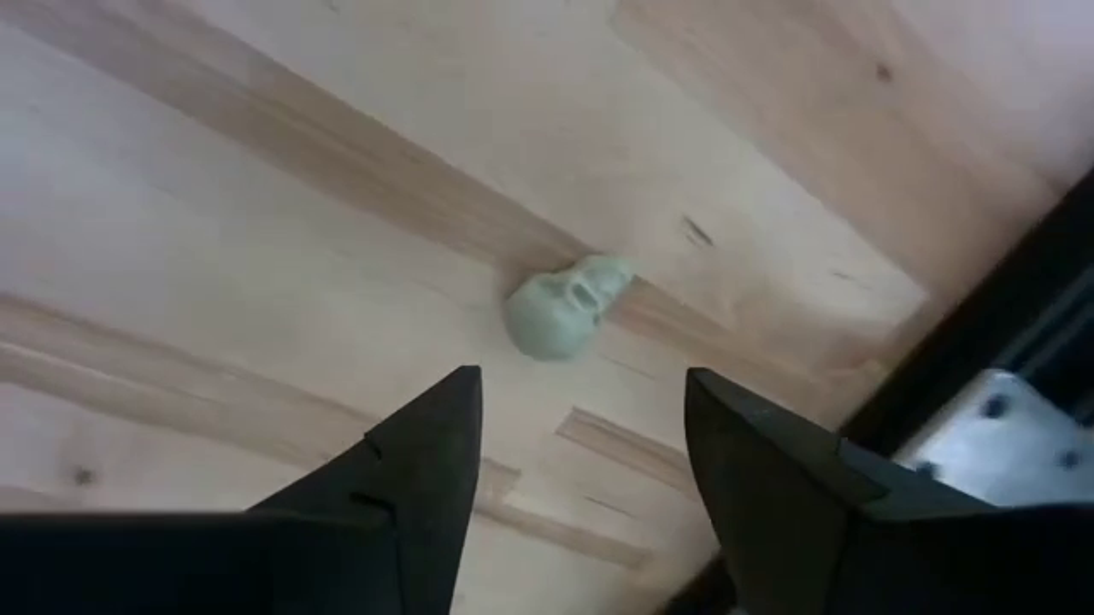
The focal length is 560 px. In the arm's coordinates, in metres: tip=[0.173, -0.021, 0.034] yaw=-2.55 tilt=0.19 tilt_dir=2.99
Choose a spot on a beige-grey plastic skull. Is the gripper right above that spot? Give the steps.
Beige-grey plastic skull: pixel (559, 301)
Spot straight below the gripper: (564, 309)
Gap right in the picture ~ -0.001 m
Gap up in the picture ~ 0.001 m
Picture right, in the arm's axes = (cos(yaw), sin(yaw)) = (cos(-2.55), sin(-2.55)) = (-0.830, -0.558)
Picture up, in the arm's axes = (-sin(yaw), cos(yaw)) = (0.558, -0.830)
Move = gap right * picture right + gap up * picture up = -0.001 * (-0.830, -0.558) + 0.001 * (0.558, -0.830) = (0.001, 0.000) m
New position = tip + move = (0.173, -0.021) + (0.001, 0.000) = (0.174, -0.021) m
Distance to move = sqrt(0.001**2 + 0.000**2) = 0.001 m
Lined up (within 0.02 m)? 0.001 < 0.02, so yes
